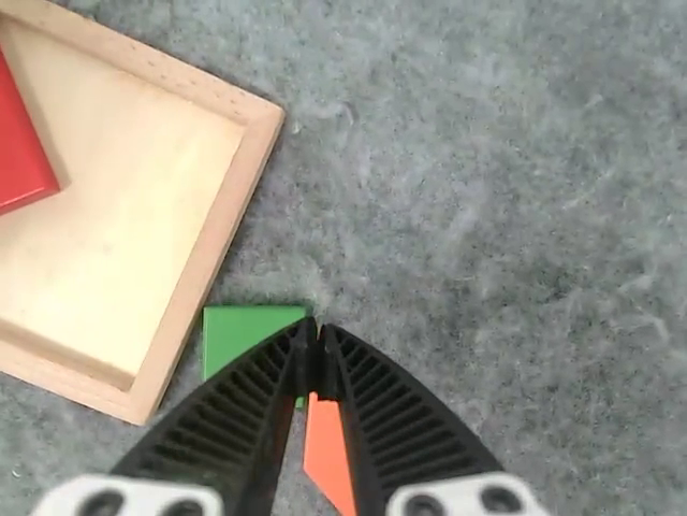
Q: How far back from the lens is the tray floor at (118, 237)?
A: about 17.1 cm
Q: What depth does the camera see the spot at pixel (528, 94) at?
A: about 18.0 cm
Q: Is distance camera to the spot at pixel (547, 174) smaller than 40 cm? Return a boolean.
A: true
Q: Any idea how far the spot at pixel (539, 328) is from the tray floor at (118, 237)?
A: about 15.6 cm
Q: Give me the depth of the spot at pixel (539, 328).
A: about 18.1 cm
